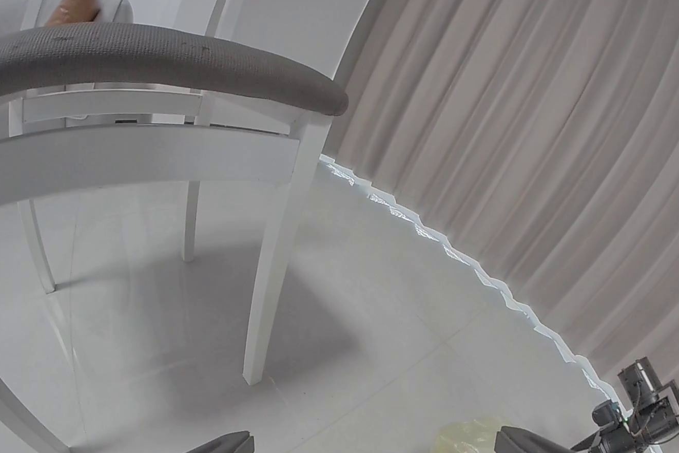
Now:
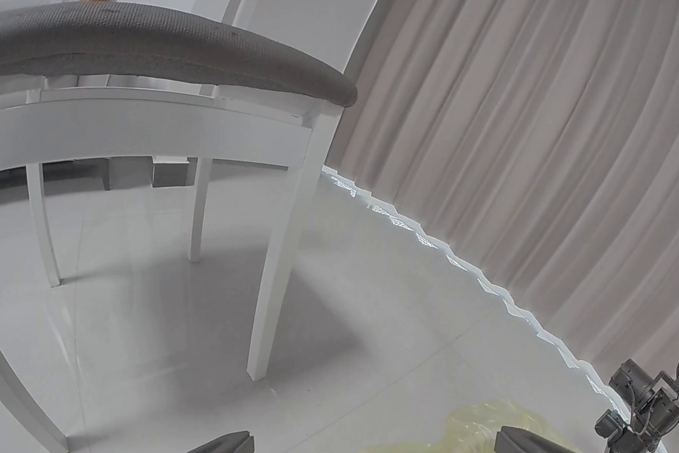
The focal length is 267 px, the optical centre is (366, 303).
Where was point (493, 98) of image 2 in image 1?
[495, 87]
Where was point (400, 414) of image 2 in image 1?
[395, 415]
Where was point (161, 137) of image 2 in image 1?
[142, 164]
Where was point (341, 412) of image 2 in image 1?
[336, 414]
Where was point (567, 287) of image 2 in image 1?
[565, 282]
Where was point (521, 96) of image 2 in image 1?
[524, 87]
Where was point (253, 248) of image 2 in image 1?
[248, 244]
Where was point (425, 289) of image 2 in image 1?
[423, 284]
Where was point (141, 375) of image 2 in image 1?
[139, 382]
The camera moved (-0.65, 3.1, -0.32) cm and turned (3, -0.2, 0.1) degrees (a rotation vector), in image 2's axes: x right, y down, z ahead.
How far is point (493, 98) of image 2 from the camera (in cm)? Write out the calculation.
Same point in image 1: (495, 87)
Lens distortion: too large to triangulate
Estimated depth ≈ 107.0 cm
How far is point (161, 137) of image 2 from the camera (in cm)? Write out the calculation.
Same point in image 1: (142, 164)
Lens distortion: too large to triangulate
Estimated depth ≈ 13.8 cm
